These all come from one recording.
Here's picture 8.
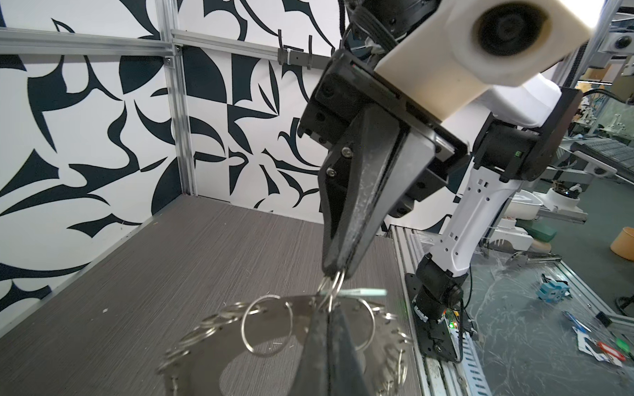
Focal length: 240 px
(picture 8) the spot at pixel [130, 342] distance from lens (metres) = 0.431
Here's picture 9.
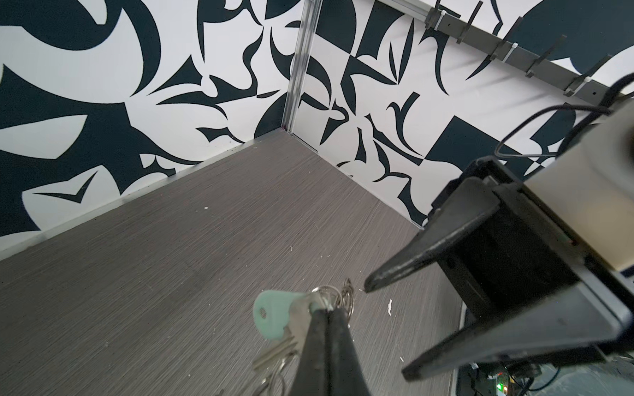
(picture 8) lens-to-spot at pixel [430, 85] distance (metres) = 0.121
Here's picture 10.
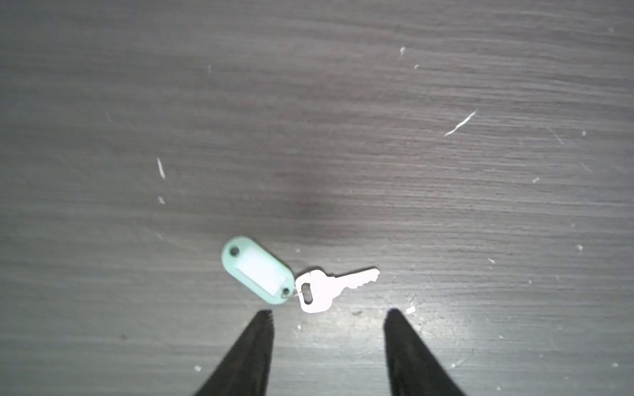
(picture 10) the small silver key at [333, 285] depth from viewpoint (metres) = 0.153
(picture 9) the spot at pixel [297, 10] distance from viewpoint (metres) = 0.642
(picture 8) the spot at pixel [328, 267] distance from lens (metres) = 0.103
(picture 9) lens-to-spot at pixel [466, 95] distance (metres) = 0.556
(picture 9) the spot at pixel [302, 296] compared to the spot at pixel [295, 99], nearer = spot at pixel [302, 296]
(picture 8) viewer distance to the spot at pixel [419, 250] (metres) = 0.733
